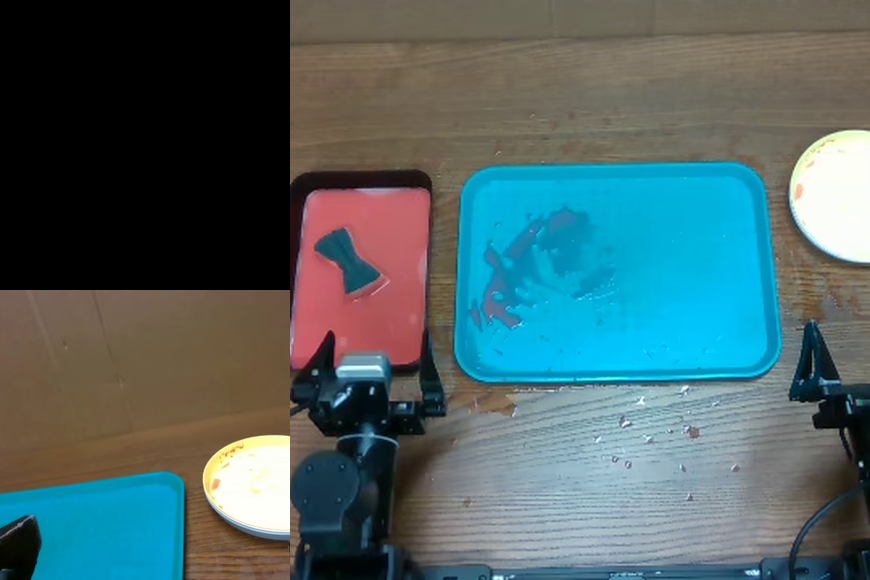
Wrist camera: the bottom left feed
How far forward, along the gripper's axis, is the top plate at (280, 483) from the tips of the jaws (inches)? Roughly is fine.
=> Still 9in.
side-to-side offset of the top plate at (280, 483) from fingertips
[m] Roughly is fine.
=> Roughly 0.16m right.
